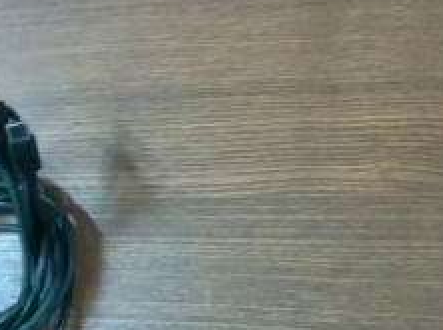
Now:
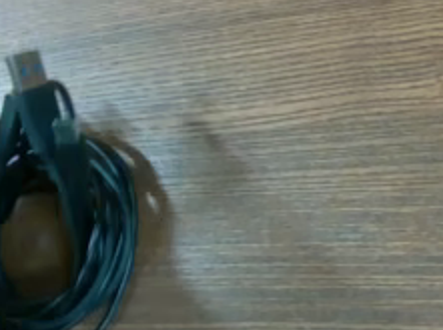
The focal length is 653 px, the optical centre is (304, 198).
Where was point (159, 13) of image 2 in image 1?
[125, 81]
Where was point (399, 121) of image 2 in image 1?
[339, 199]
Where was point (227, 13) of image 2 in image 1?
[189, 87]
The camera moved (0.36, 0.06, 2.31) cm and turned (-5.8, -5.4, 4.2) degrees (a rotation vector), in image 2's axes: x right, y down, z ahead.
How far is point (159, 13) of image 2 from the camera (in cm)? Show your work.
In image 1: (125, 81)
Lens distortion: small
With the camera's turn undone = (125, 81) rotated by (5.8, 5.4, -4.2) degrees = (176, 26)
Shift in x = 176 − 159 = 17 px
Pixels from centre = 176 − 304 = -128 px
Depth = (focal length × move right − pixels from centre × move ahead) / shift = (653 × 0.36 − (-128) × 2.31) / 17 = (235.08 − (-295.68)) / 17 = 530.76 / 17 = 31.2 cm
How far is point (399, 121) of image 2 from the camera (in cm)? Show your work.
In image 1: (339, 199)
Lens distortion: small
With the camera's turn undone = (339, 199) rotated by (5.8, 5.4, -4.2) degrees = (399, 127)
Shift in y = 127 − 121 = 6 px, too small to triangulate
Estimated depth ≈ 27.1 cm
